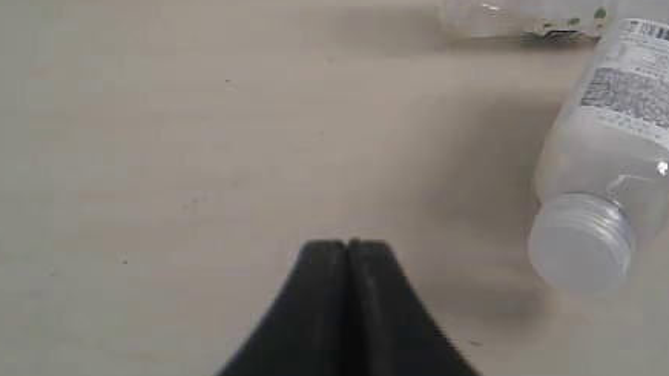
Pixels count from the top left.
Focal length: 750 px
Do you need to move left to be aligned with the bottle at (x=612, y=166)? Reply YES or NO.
NO.
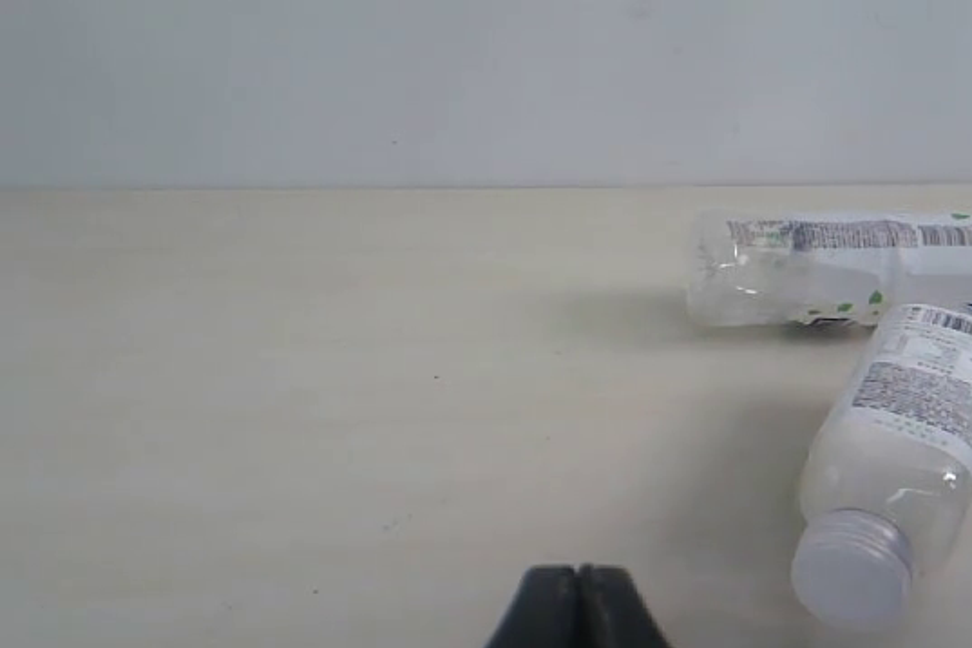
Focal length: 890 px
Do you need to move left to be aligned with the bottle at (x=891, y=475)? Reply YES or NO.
NO.
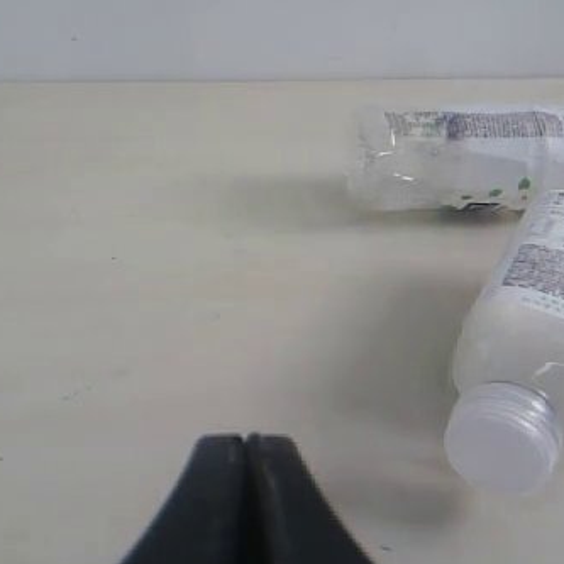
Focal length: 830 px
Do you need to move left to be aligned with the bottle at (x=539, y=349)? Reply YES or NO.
NO.
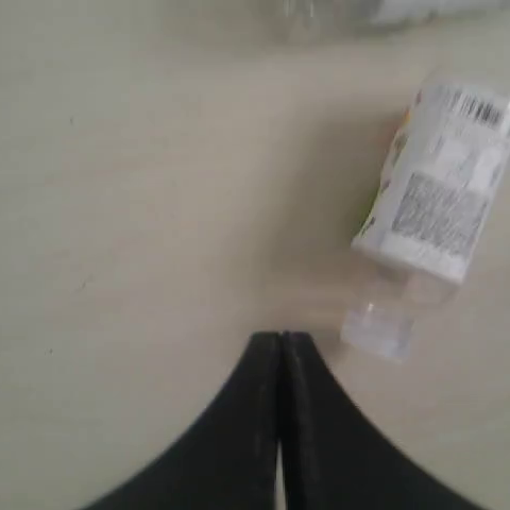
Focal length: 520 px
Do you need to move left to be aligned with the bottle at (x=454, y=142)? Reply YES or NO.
NO.
